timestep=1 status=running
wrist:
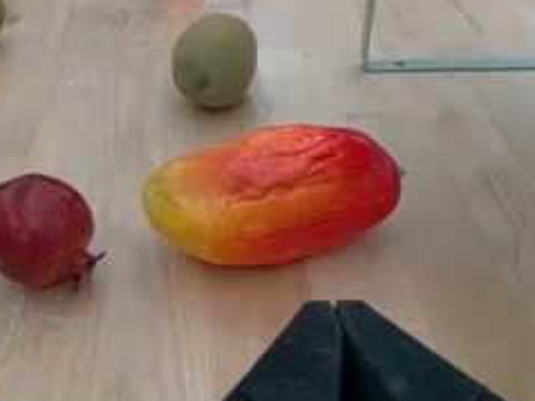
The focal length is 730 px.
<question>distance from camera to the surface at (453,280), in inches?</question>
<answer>13.4 inches.</answer>
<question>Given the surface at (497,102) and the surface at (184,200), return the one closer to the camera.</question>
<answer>The surface at (184,200).</answer>
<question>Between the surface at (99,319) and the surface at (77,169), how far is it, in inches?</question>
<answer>4.7 inches.</answer>
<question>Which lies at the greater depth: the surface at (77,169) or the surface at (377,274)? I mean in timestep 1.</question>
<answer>The surface at (77,169).</answer>
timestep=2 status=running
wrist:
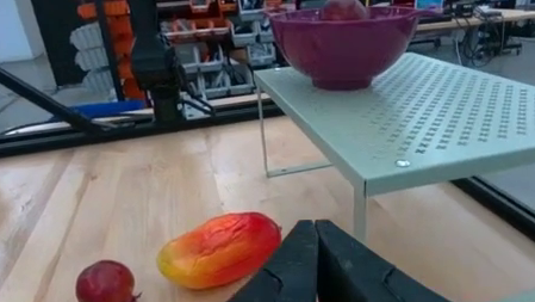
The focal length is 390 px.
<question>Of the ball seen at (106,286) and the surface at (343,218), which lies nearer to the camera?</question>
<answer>The ball seen at (106,286).</answer>
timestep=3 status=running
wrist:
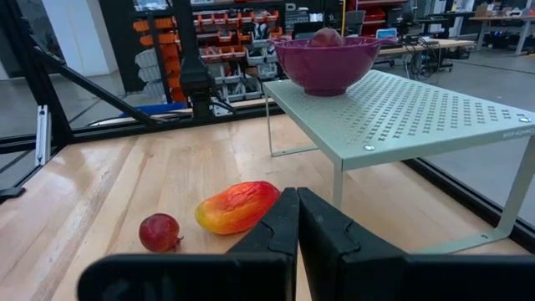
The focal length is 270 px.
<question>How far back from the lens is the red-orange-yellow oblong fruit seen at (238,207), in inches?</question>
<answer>14.1 inches.</answer>
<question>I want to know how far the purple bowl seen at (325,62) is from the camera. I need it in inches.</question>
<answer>13.4 inches.</answer>
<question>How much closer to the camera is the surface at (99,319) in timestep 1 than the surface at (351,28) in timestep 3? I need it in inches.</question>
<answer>137.6 inches.</answer>
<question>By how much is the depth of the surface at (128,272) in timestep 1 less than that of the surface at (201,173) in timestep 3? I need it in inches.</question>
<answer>7.6 inches.</answer>
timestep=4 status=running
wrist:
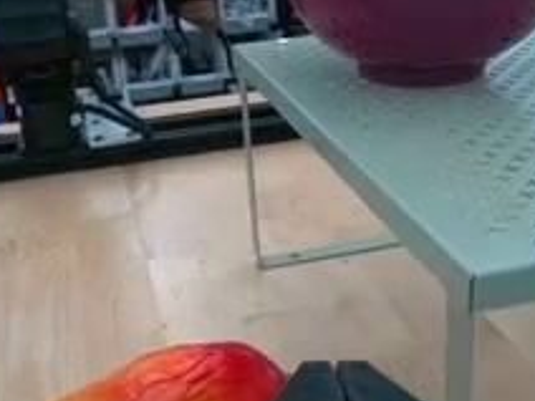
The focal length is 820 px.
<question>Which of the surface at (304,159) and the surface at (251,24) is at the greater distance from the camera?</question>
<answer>The surface at (251,24).</answer>
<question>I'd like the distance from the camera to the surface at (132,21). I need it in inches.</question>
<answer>95.2 inches.</answer>
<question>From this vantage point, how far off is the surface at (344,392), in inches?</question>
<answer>3.6 inches.</answer>
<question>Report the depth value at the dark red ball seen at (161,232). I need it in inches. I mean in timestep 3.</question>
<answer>13.1 inches.</answer>
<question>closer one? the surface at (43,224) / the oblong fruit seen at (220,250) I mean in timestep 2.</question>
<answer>The oblong fruit seen at (220,250).</answer>
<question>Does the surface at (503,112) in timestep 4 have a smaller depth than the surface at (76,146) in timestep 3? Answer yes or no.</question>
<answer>Yes.</answer>
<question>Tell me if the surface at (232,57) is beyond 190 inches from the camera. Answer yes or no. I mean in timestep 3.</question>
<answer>No.</answer>
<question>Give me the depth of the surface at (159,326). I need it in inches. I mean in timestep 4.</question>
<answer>19.9 inches.</answer>
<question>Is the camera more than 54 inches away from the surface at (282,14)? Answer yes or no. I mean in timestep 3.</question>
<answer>Yes.</answer>
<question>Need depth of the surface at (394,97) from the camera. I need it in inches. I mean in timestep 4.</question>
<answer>15.6 inches.</answer>
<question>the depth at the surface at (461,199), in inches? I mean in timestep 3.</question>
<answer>15.6 inches.</answer>
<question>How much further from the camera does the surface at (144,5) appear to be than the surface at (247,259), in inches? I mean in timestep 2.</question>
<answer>12.1 inches.</answer>
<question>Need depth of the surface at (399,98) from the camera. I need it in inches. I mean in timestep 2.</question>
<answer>14.4 inches.</answer>
